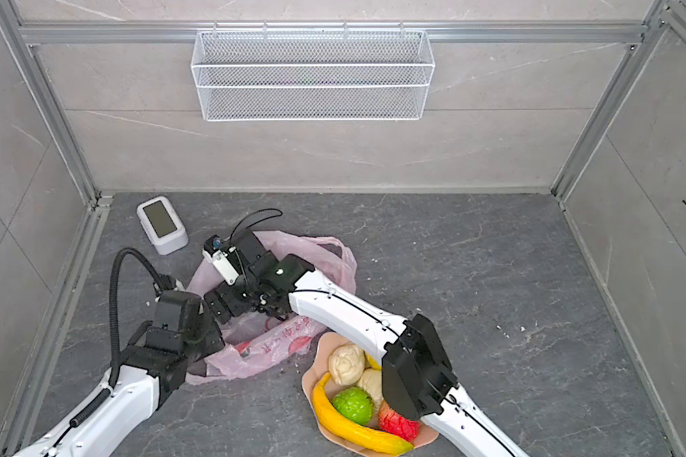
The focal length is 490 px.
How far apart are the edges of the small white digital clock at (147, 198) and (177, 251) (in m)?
0.16
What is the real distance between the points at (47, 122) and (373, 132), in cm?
71.5
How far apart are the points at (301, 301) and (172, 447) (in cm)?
36.1
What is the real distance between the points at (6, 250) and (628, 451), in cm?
116.7
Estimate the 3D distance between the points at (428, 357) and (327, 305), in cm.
15.7
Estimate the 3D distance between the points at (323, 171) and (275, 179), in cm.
12.6
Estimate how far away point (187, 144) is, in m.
1.15
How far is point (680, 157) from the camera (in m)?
0.88
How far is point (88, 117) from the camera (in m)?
1.10
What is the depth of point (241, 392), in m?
0.91
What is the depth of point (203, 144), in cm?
115.7
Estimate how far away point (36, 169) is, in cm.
103.9
